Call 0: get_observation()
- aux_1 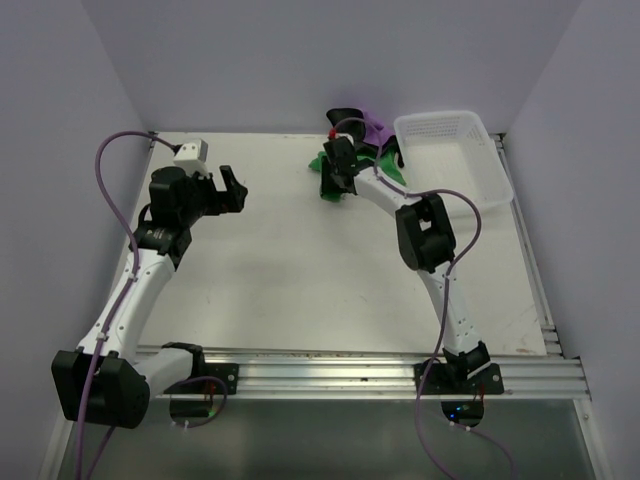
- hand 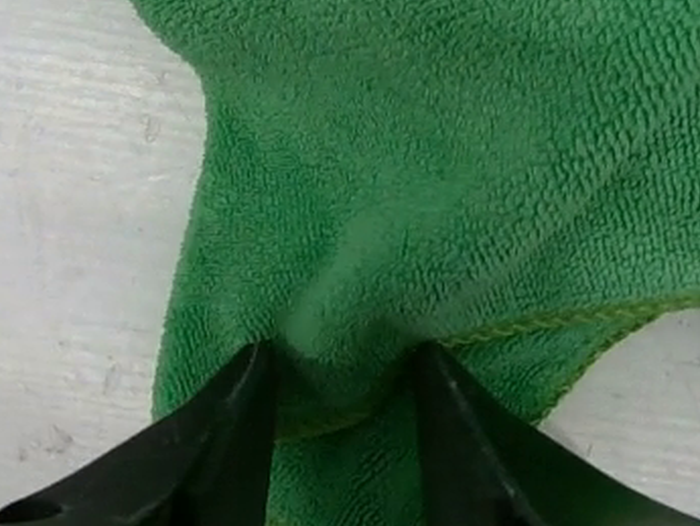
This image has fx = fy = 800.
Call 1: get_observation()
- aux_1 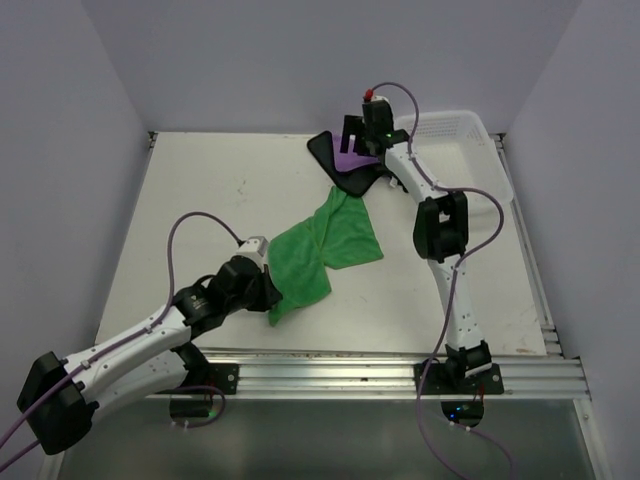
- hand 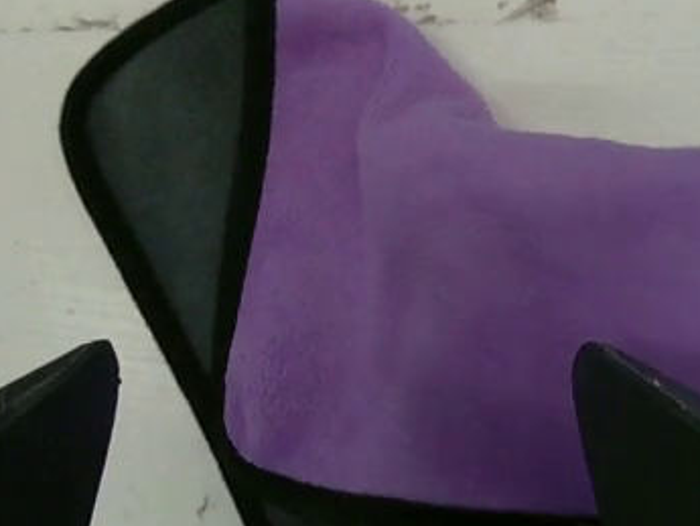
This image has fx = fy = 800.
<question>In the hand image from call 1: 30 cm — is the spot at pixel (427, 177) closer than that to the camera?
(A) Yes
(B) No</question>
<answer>A</answer>
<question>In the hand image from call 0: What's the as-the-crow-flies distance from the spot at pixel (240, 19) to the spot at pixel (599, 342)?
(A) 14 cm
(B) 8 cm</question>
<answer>B</answer>
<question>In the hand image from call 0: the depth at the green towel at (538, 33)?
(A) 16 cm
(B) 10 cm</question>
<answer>B</answer>
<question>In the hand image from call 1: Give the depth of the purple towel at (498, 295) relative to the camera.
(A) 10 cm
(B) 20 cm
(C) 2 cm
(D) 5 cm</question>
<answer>B</answer>
